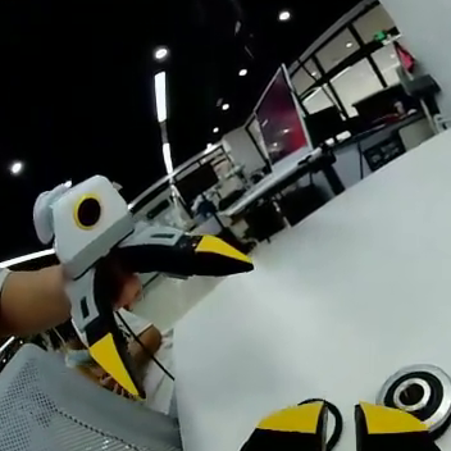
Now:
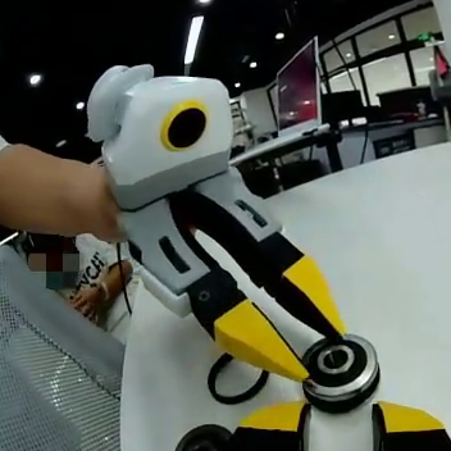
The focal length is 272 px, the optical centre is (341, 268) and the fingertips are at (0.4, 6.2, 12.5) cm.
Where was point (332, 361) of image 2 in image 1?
[407, 398]
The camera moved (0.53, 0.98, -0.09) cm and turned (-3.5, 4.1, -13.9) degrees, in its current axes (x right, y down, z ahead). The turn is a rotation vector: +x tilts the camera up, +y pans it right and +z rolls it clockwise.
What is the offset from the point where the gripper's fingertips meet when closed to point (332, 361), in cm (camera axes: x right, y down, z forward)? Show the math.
In image 1: (407, 398)
Lens distortion: too large to triangulate
Depth by eye ≈ 13.3 cm
Right of the camera ≈ -0.4 cm
Down from the camera ≈ 4.7 cm
Offset = (right, down, depth) − fingertips = (-0.4, 4.7, 13.3) − (0.4, 6.2, 12.5) = (-0.8, -1.5, 0.8) cm
Between the fingers? maybe
